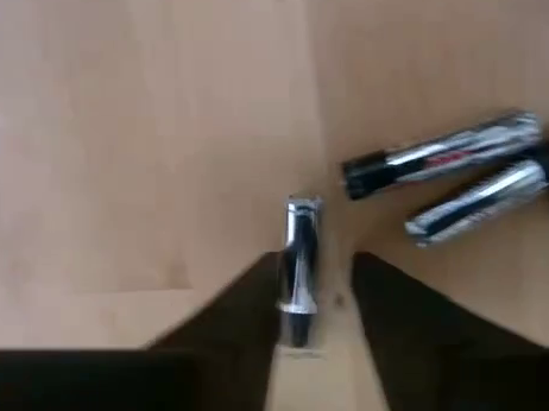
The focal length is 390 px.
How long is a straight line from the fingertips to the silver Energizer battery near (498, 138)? 0.055 meters
